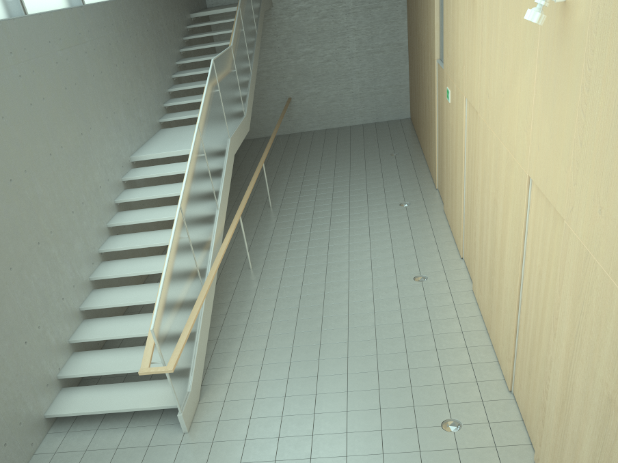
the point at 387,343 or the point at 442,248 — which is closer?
the point at 387,343

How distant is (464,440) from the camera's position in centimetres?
480

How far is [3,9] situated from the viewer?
6852mm

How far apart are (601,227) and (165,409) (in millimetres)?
4472

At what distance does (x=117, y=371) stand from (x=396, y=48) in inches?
481

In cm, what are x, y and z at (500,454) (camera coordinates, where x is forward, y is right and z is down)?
(458, 162, 182)

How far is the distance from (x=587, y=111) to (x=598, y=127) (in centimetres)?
20

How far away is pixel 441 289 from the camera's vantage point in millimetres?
7486

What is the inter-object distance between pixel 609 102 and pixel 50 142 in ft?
19.6

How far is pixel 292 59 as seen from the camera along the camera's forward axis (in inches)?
641

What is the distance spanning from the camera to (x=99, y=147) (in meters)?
8.41

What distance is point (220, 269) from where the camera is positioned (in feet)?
29.9

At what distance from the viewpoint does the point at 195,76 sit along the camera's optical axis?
13998 mm

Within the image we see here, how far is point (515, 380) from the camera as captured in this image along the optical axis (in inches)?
205

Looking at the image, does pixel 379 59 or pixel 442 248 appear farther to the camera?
pixel 379 59

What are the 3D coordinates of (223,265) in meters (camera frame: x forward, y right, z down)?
(9.23, -1.31, 0.52)

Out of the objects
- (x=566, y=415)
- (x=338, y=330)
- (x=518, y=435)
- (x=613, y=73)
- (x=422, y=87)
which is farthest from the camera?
(x=422, y=87)

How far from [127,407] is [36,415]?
3.00 ft

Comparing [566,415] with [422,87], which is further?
[422,87]

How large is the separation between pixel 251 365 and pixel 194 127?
5.51m

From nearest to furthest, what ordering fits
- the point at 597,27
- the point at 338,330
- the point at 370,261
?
the point at 597,27
the point at 338,330
the point at 370,261

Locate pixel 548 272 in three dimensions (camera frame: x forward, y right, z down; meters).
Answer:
(4.18, 1.69, 0.28)

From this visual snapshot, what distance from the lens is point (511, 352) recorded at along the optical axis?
5.25 meters
